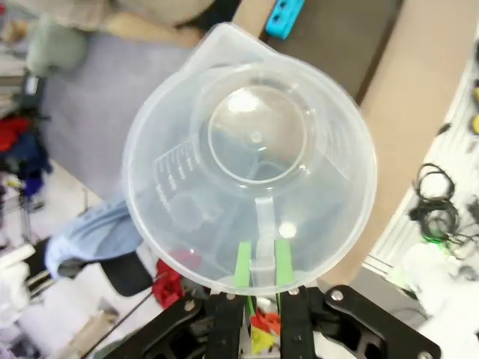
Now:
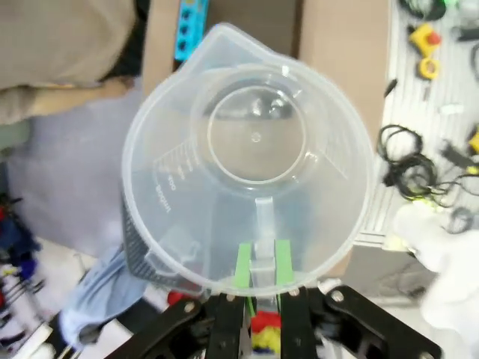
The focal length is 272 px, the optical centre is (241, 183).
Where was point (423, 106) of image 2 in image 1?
[466, 158]
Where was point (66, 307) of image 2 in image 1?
[58, 235]
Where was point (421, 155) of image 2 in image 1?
[449, 202]
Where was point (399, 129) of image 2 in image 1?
[437, 170]
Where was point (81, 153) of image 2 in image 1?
[124, 95]
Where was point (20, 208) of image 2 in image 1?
[45, 127]
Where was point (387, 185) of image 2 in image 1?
[410, 219]
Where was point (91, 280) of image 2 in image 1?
[93, 216]
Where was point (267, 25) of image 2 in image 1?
[356, 32]
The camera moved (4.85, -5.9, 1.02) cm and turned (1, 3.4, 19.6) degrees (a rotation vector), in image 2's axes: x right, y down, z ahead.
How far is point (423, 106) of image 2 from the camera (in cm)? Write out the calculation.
Same point in image 1: (466, 158)
Lens distortion: too large to triangulate
Depth: about 66.6 cm
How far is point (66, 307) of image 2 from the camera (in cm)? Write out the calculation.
Same point in image 1: (58, 235)
Lens distortion: too large to triangulate
Depth: about 126.8 cm
